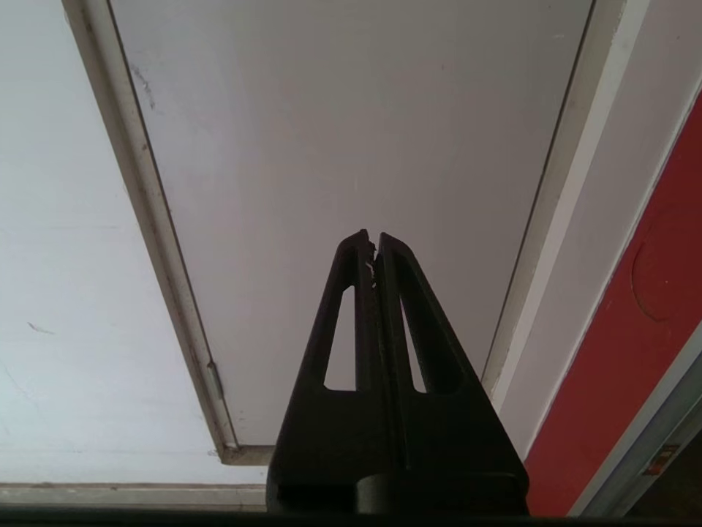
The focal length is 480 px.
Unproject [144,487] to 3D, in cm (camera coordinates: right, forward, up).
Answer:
(-49.5, 110.9, -53.6)

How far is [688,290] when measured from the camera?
535 mm

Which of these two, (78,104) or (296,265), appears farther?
(296,265)

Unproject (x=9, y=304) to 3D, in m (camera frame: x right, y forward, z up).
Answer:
(-0.535, 0.720, -0.064)

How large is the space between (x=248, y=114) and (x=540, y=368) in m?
0.62

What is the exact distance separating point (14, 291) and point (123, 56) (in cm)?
42.1

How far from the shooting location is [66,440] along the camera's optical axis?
98.2cm

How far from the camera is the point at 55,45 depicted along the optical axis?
0.48 m

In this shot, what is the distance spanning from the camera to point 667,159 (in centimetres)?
56.4

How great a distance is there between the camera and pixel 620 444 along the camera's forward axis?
2.176 ft

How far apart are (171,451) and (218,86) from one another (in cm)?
80.5

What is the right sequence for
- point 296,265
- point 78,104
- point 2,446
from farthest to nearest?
point 2,446 > point 296,265 > point 78,104

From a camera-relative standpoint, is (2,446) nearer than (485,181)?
No

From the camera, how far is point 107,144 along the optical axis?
0.55m

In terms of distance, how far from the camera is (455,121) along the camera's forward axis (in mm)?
578

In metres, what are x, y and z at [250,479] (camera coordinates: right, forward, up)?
(-0.235, 1.091, -0.500)

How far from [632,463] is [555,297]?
0.810ft

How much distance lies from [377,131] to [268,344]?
0.43 m

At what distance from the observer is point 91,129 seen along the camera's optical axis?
541 millimetres

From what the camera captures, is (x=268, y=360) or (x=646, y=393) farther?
(x=268, y=360)

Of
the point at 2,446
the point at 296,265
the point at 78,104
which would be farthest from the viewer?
the point at 2,446

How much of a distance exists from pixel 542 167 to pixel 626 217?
0.398 ft

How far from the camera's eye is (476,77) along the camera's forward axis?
21.51 inches
